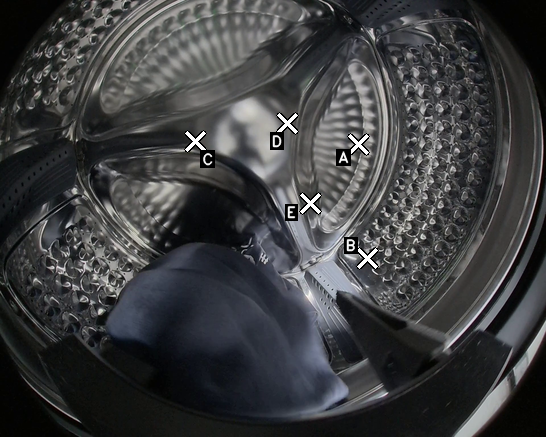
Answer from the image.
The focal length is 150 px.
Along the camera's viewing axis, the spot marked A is 20.6 cm out.
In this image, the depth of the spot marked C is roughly 14.2 cm.
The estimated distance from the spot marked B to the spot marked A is 19.7 cm.
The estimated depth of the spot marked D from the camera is 14.9 cm.
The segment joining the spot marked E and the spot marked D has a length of 12.0 cm.
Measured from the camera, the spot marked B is 23.2 cm away.
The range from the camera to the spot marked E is 22.2 cm.
